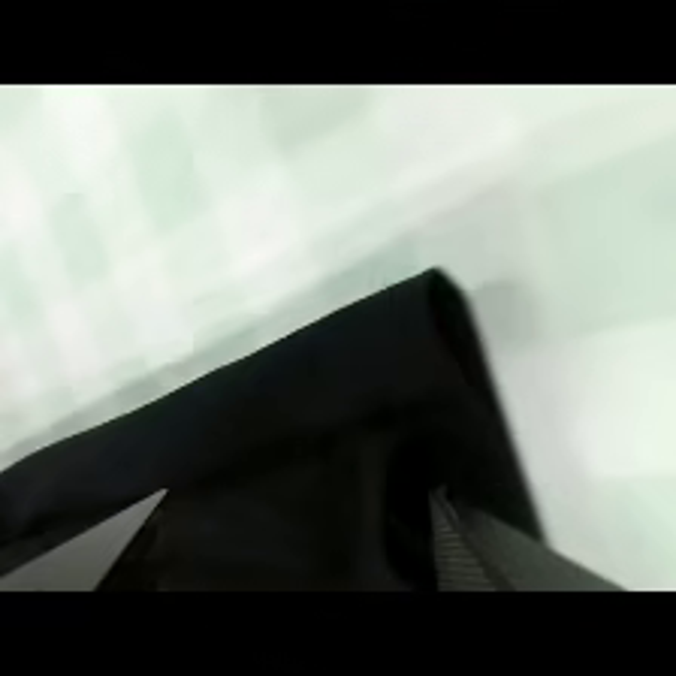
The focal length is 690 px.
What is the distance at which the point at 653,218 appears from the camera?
0.17 meters

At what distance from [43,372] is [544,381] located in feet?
1.03

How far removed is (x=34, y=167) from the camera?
1.168 feet

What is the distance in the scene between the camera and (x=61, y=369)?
405 mm

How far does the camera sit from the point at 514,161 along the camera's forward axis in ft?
0.61

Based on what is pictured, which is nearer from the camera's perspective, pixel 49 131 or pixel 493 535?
pixel 493 535

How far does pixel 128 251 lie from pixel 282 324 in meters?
0.10

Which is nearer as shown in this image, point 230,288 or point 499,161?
point 499,161

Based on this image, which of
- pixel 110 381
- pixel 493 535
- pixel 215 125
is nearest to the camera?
pixel 493 535

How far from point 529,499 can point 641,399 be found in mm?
50

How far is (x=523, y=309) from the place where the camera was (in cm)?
20.2

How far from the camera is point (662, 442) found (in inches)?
7.42

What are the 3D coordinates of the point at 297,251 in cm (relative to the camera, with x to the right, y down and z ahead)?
(0.1, -4.6, 25.6)

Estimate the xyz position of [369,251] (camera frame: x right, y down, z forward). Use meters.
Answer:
(0.025, -0.041, 0.229)

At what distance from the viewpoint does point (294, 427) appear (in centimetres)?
26.0

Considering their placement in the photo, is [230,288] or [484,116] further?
[230,288]

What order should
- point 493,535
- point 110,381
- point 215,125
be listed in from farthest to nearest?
point 110,381, point 215,125, point 493,535

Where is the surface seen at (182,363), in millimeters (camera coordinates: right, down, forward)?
(-52, -6, 326)

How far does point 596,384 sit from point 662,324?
2.5cm

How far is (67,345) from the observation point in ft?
1.28

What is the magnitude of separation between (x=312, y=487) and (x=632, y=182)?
148mm

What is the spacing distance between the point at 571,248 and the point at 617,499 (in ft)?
0.25

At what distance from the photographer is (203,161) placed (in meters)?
0.27
